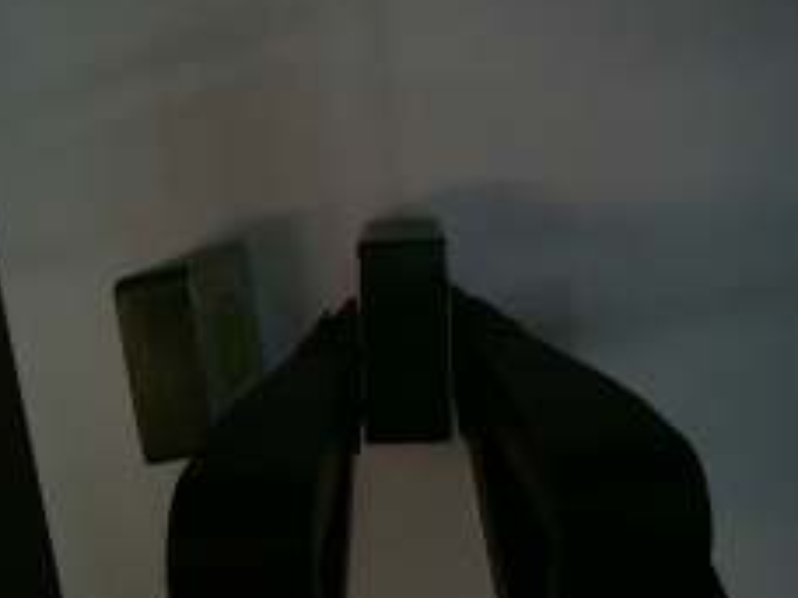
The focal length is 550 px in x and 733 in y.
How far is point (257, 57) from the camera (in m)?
0.158
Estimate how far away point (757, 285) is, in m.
0.149
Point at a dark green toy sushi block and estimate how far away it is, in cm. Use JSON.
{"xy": [190, 330], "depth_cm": 13.4}
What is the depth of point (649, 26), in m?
0.144
